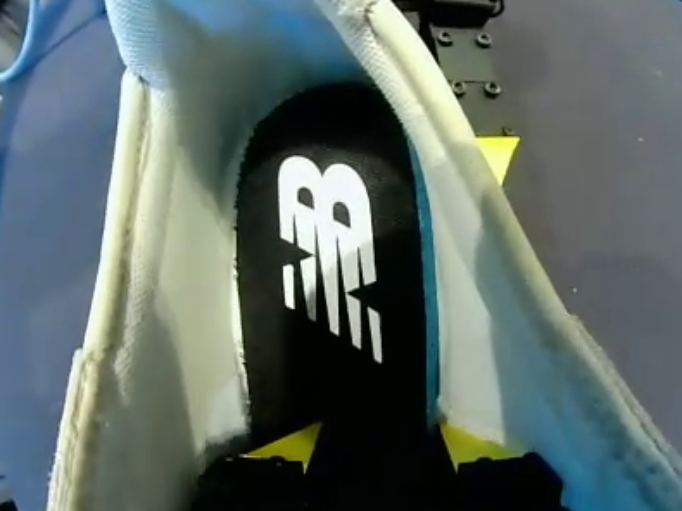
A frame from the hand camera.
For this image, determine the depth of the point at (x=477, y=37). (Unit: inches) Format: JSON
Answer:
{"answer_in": 4}
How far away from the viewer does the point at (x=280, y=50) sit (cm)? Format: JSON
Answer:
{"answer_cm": 8}
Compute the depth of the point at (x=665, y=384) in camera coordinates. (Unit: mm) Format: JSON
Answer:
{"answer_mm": 106}
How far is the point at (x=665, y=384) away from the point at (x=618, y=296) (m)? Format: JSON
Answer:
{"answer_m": 0.05}
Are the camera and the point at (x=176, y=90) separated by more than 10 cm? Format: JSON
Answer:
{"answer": false}
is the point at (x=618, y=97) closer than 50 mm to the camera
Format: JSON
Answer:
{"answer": false}
